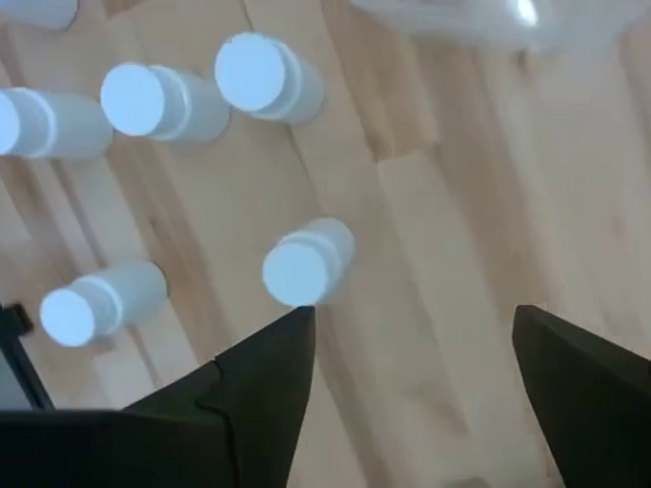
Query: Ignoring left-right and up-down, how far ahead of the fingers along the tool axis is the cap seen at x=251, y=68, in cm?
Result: Approx. 13.0cm.
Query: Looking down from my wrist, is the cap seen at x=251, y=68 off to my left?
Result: Yes
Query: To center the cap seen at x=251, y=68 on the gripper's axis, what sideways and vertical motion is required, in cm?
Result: Left by 7.0cm, then up by 6.2cm.
